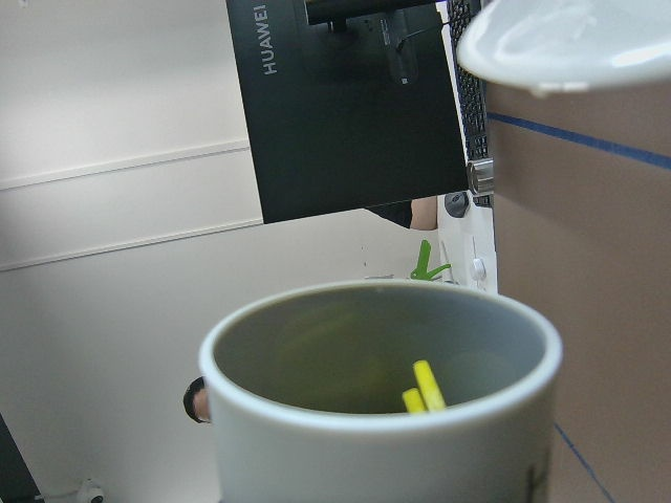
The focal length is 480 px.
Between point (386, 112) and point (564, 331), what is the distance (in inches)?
15.34

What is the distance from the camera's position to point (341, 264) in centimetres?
282.7

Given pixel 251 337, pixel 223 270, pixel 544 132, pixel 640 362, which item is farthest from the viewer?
pixel 223 270

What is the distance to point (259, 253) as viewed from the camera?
2749mm

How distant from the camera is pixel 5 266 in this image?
2.617m

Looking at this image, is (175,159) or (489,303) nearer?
(489,303)

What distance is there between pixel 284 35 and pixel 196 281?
7.293 ft

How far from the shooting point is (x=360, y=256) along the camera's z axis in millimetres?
2823

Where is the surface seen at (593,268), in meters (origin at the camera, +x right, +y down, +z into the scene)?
(0.265, 0.020, 0.499)

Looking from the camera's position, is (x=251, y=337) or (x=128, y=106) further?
(x=128, y=106)

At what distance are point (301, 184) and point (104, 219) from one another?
2.232 metres

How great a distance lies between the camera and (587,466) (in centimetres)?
59.4

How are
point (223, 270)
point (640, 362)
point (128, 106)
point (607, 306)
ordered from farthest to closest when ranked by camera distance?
point (223, 270) → point (128, 106) → point (607, 306) → point (640, 362)

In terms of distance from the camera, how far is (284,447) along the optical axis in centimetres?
9.6

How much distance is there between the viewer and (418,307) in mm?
156

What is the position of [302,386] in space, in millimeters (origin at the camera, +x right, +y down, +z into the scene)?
(-11, 42, 148)

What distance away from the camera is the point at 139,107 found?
8.047ft

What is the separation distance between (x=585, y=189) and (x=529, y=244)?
15.8cm

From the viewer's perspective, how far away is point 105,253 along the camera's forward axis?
8.697 ft

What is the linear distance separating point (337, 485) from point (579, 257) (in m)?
0.504

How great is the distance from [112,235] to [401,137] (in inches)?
90.91

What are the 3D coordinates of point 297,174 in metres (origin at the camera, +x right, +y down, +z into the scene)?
(-0.058, -0.110, 0.709)
